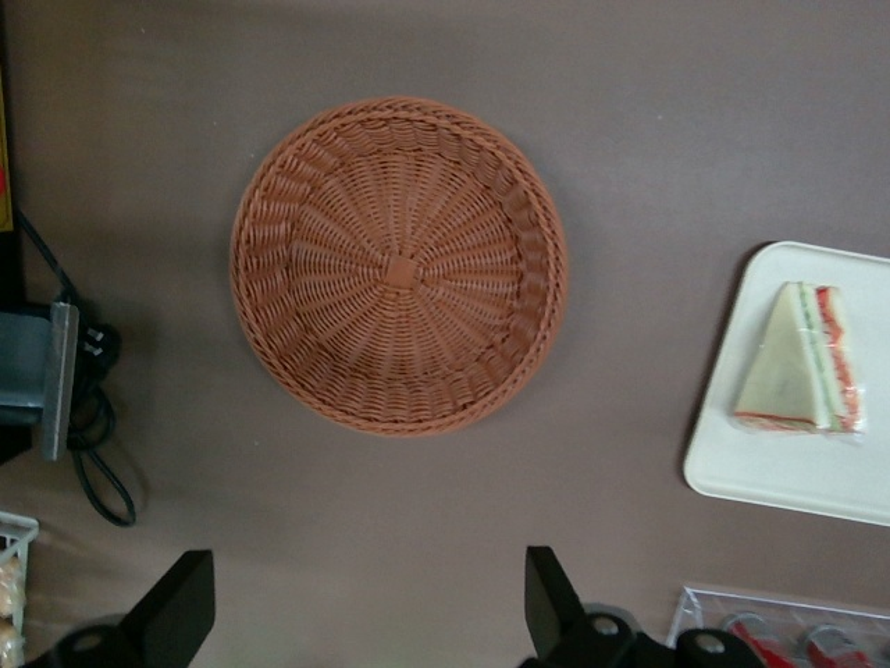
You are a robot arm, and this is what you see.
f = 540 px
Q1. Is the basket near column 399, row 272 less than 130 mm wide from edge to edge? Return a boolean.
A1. False

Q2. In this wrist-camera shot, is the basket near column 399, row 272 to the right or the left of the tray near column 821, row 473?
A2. Left.

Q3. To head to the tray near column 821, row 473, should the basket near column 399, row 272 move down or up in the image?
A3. Down.

